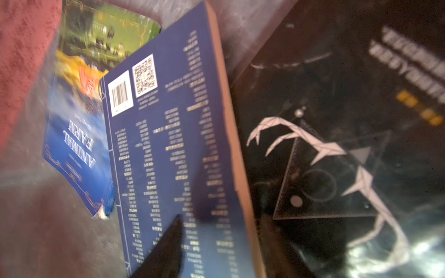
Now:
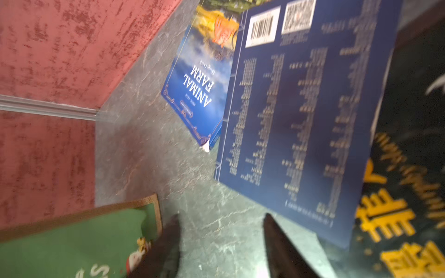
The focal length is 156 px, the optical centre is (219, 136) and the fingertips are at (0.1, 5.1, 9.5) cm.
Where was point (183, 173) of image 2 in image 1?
[91, 244]
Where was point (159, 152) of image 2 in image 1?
[64, 222]
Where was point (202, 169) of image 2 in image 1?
[108, 237]
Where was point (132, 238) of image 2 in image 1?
out of view
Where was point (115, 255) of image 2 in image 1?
out of view
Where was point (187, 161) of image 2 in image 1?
[92, 229]
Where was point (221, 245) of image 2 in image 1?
out of view
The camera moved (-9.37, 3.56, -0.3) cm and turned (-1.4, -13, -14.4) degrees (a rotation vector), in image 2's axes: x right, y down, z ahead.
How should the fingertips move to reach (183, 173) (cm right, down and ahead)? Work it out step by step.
In image 1: (91, 244)
Lens distortion: small
Without the rotation = (91, 244) rotated by (1.4, 13, 14.4) degrees = (125, 198)
Parallax in x = 125 - 183 = -58 px
Pixels from centre = 125 - 219 = -94 px
Depth = (focal length × move right - pixels from centre × move ahead) / parallax = (156 × (-9.37) - (-94) × (-0.3)) / (-58) = (-1461.72 - 28.2) / (-58) = -1489.92 / (-58) = 25.7 cm
Right of the camera ≈ -6.0 cm
Down from the camera ≈ 5.7 cm
From the fingertips = (right, down, depth) - fingertips = (-6.0, 5.7, 25.7) - (0.1, 5.1, 9.5) = (-6.1, 0.6, 16.2) cm
Would the fingertips close on that exact spot? no
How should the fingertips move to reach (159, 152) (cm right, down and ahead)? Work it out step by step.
In image 1: (64, 222)
Lens distortion: small
Without the rotation = (64, 222) rotated by (1.4, 13, 14.4) degrees = (111, 173)
Parallax in x = 111 - 159 = -48 px
Pixels from centre = 111 - 219 = -108 px
Depth = (focal length × move right - pixels from centre × move ahead) / parallax = (156 × (-9.37) - (-108) × (-0.3)) / (-48) = (-1461.72 - 32.4) / (-48) = -1494.12 / (-48) = 31.1 cm
Right of the camera ≈ -12.0 cm
Down from the camera ≈ 2.9 cm
From the fingertips = (right, down, depth) - fingertips = (-12.0, 2.9, 31.1) - (0.1, 5.1, 9.5) = (-12.1, -2.2, 21.6) cm
Would the fingertips close on that exact spot? no
